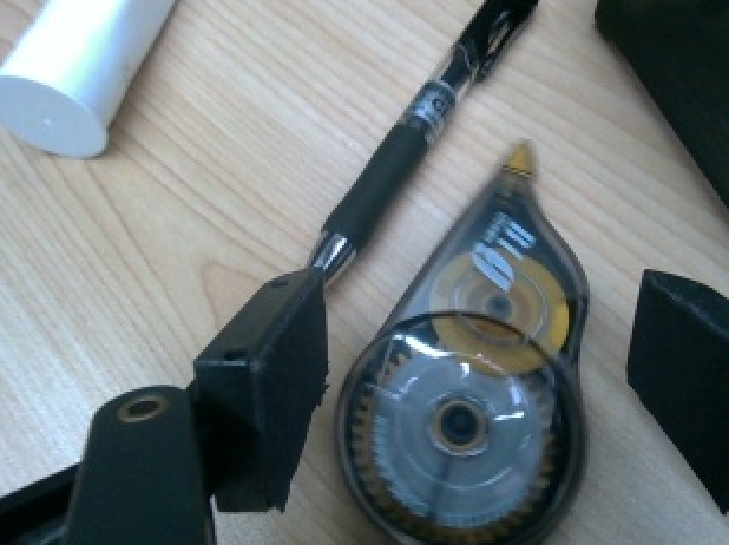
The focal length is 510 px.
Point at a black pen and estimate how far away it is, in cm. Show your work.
Position in the image: (402, 178)
Opposite edges: (399, 117), (433, 141)
Size in the image = sqrt((433 - 399)^2 + (141 - 117)^2) = 42 px
Actual size: about 1.1 cm
Depth = focal length * actual size / size in the image = 510 * 1.1 / 42 = 13.4 cm
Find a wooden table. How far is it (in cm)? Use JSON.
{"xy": [71, 293], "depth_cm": 12.0}
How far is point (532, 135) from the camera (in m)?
0.153
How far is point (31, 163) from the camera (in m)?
0.136
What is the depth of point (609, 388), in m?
0.119
